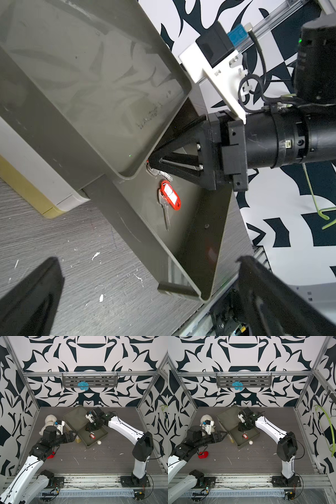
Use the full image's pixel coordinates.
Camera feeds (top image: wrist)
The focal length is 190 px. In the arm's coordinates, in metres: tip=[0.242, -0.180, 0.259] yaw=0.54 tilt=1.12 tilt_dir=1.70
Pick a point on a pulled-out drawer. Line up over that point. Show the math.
Pulled-out drawer: pixel (207, 233)
Where the gripper would land: (35, 270)
Error right in the image ≈ 0.169 m
Error up in the image ≈ 0.042 m
Image right, in the arm's axes = (cos(yaw), sin(yaw)) = (cos(0.54), sin(0.54)) = (0.858, 0.514)
Image up, in the arm's axes = (-sin(yaw), cos(yaw)) = (-0.514, 0.858)
Move = error right * image right + error up * image up = 0.169 * (0.858, 0.514) + 0.042 * (-0.514, 0.858) = (0.123, 0.123) m
Goal = tip + move = (0.242, -0.180) + (0.123, 0.123) = (0.365, -0.057) m
Distance to move = sqrt(0.123^2 + 0.123^2) = 0.174 m
Lined up to begin with (within 0.02 m)? 0.174 >= 0.02, so no
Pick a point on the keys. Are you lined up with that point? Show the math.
Keys: pixel (171, 200)
Where the gripper would land: (35, 270)
Error right in the image ≈ 0.122 m
Error up in the image ≈ 0.082 m
Image right, in the arm's axes = (cos(yaw), sin(yaw)) = (cos(0.54), sin(0.54)) = (0.858, 0.514)
Image up, in the arm's axes = (-sin(yaw), cos(yaw)) = (-0.514, 0.858)
Move = error right * image right + error up * image up = 0.122 * (0.858, 0.514) + 0.082 * (-0.514, 0.858) = (0.063, 0.133) m
Goal = tip + move = (0.242, -0.180) + (0.063, 0.133) = (0.305, -0.047) m
Distance to move = sqrt(0.063^2 + 0.133^2) = 0.147 m
Lined up (within 0.02 m)? 0.147 >= 0.02, so no
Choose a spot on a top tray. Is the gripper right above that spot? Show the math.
Top tray: pixel (105, 87)
Where the gripper would land: (35, 270)
Error right in the image ≈ -0.022 m, after correcting for the viewing angle (in raw pixels, the point is right of the landing spot)
Error up in the image ≈ 0.134 m
Image right, in the arm's axes = (cos(yaw), sin(yaw)) = (cos(0.54), sin(0.54)) = (0.858, 0.514)
Image up, in the arm's axes = (-sin(yaw), cos(yaw)) = (-0.514, 0.858)
Move = error right * image right + error up * image up = -0.022 * (0.858, 0.514) + 0.134 * (-0.514, 0.858) = (-0.088, 0.104) m
Goal = tip + move = (0.242, -0.180) + (-0.088, 0.104) = (0.154, -0.076) m
Distance to move = sqrt((-0.088)^2 + 0.104^2) = 0.136 m
Lined up (within 0.02 m)? 0.136 >= 0.02, so no
